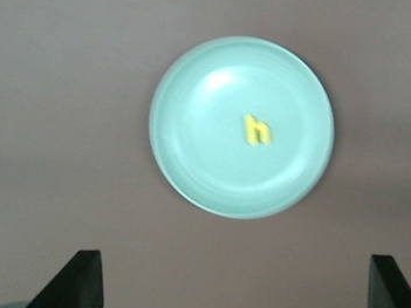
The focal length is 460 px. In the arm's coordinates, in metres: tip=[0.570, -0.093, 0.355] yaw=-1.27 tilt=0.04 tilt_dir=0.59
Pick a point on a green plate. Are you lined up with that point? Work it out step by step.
Green plate: pixel (179, 158)
Where the gripper would land: (260, 145)
Gap right in the picture ~ -0.092 m
Gap up in the picture ~ -0.013 m
Picture right, in the arm's axes = (cos(yaw), sin(yaw)) = (cos(-1.27), sin(-1.27)) = (0.296, -0.955)
Picture up, in the arm's axes = (-sin(yaw), cos(yaw)) = (0.955, 0.296)
Move = gap right * picture right + gap up * picture up = -0.092 * (0.296, -0.955) + (-0.013) * (0.955, 0.296) = (-0.040, 0.084) m
New position = tip + move = (0.570, -0.093) + (-0.040, 0.084) = (0.530, -0.009) m
Distance to move = sqrt((-0.040)**2 + 0.084**2) = 0.093 m
Lined up (within 0.02 m)? 0.093 >= 0.02, so no
